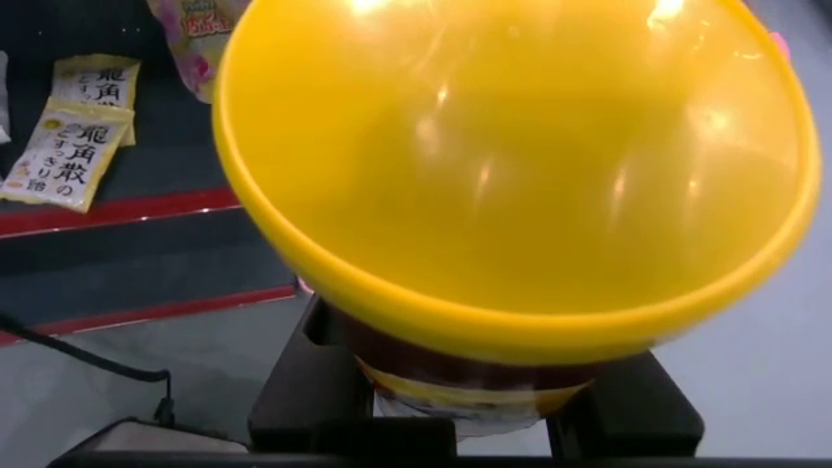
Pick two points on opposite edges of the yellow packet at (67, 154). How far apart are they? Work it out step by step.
Physical span ≈ 13.2 cm
Opposite edges: (31, 136), (104, 172)
Span in the image = √((104 - 31)² + (172 - 136)²) = 81 px
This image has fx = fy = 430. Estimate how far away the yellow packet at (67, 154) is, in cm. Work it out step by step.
Distance = focal length × physical span / span in the image = 430 × 13.2 / 81 = 70.1 cm
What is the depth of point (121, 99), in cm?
72.9
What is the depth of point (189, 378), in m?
1.052
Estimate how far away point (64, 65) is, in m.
0.744
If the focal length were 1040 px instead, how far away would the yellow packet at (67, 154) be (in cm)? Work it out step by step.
Distance = focal length × physical span / span in the image = 1040 × 13.2 / 81 = 169.5 cm
